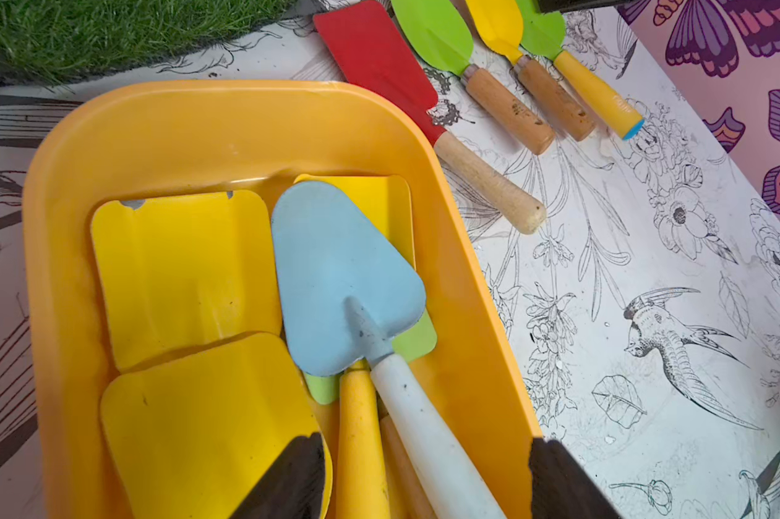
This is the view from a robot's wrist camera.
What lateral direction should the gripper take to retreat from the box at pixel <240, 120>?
Right.
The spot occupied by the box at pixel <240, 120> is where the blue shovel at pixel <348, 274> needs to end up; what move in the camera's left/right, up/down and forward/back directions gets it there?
Left 4.7 cm; up 7.0 cm; back 1.6 cm.
